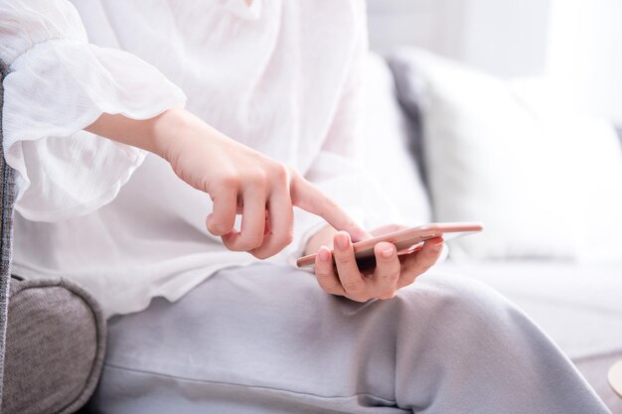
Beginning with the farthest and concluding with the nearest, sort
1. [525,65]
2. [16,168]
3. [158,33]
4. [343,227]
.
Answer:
[525,65] > [158,33] > [343,227] > [16,168]

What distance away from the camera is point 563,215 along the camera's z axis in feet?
5.04

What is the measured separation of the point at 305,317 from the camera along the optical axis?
2.40 feet

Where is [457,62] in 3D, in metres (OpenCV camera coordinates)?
(0.56, -0.55, 2.66)

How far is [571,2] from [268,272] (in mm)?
2122

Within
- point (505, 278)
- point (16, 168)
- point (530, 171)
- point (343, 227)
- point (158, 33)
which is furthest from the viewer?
point (530, 171)

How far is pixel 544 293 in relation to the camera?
1.24 meters

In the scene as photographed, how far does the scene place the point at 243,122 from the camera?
0.95 m

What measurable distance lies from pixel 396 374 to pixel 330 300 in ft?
0.34

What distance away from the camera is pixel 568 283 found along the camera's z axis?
1.30m

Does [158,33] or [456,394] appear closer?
[456,394]

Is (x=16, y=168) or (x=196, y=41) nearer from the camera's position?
(x=16, y=168)

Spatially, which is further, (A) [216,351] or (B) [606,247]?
(B) [606,247]

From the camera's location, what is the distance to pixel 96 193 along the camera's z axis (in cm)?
68

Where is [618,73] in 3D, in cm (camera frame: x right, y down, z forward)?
(107, -46, 244)

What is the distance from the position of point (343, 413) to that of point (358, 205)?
0.33 meters

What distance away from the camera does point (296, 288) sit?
757 mm

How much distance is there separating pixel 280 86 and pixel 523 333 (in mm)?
502

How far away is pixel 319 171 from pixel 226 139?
1.32 feet

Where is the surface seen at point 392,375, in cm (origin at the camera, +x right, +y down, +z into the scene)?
(8, 17, 70)

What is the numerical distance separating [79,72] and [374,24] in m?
2.10

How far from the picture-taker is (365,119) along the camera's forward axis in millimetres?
1602

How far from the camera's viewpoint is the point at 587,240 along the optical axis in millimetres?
1587
